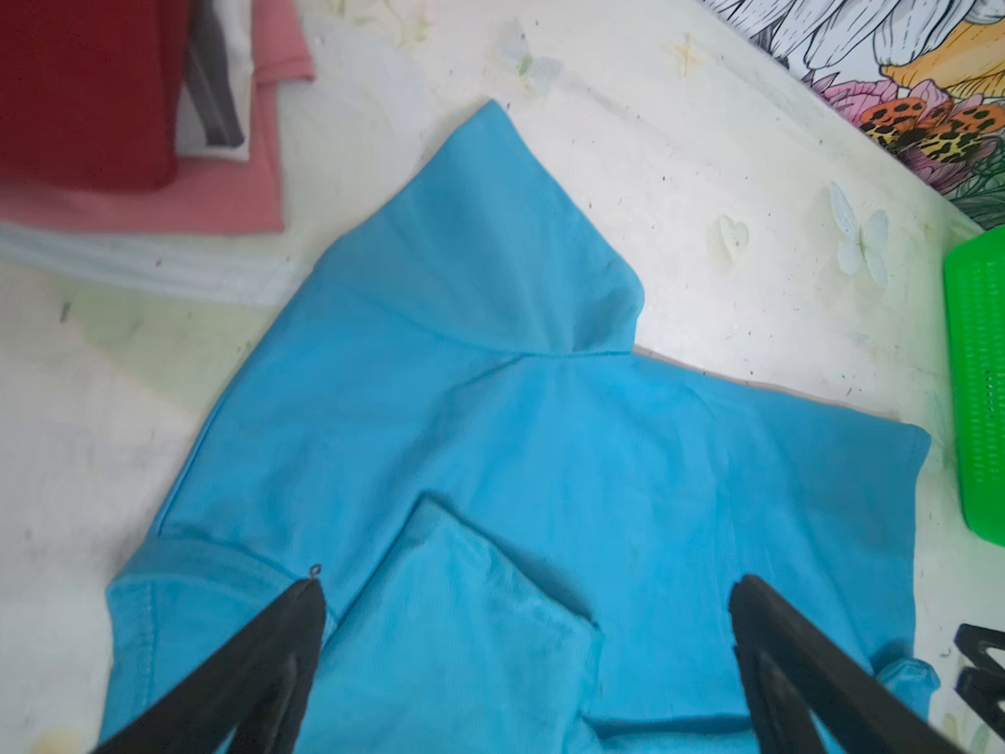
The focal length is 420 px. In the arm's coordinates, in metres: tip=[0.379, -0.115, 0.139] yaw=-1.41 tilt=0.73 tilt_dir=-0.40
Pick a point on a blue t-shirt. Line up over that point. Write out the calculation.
Blue t-shirt: pixel (446, 372)
Spot straight below the gripper: (414, 511)
Gap right in the picture ~ 0.014 m
Gap up in the picture ~ 0.064 m
Picture right, in the arm's axes = (cos(yaw), sin(yaw)) = (cos(-1.41), sin(-1.41)) = (0.160, -0.987)
Picture up, in the arm's axes = (-sin(yaw), cos(yaw)) = (0.987, 0.160)
Move = gap right * picture right + gap up * picture up = 0.014 * (0.160, -0.987) + 0.064 * (0.987, 0.160) = (0.065, -0.004) m
Target = tip + move = (0.379, -0.115) + (0.065, -0.004) = (0.444, -0.119) m
Distance to move = sqrt(0.065**2 + (-0.004)**2) = 0.065 m
Already lined up (within 0.02 m)? 0.065 >= 0.02, so no
